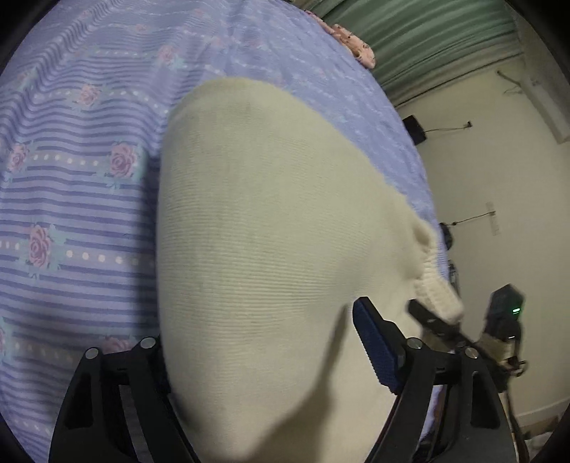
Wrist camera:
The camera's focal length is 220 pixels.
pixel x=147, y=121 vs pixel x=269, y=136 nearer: Pixel x=269, y=136
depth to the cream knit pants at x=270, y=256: 0.076 metres
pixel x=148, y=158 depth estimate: 0.100 metres
